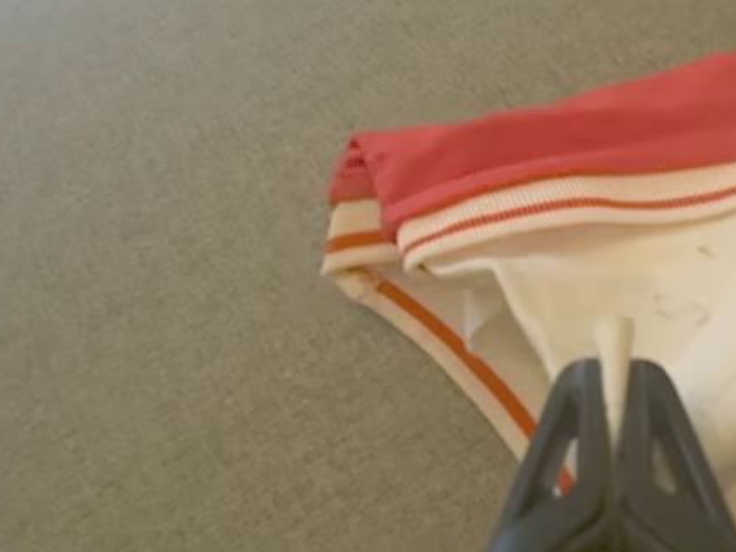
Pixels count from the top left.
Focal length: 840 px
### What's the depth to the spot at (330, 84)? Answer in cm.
26.4 centimetres or so.

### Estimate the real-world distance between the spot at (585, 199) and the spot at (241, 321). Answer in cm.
I'd say 9.4 centimetres.

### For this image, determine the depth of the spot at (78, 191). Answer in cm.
27.3 centimetres or so.

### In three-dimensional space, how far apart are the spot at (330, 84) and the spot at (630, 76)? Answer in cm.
~9.0 centimetres

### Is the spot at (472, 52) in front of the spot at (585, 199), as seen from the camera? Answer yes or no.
no

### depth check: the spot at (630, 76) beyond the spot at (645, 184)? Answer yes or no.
yes

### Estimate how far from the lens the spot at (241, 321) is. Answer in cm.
Maybe 22.1 centimetres.

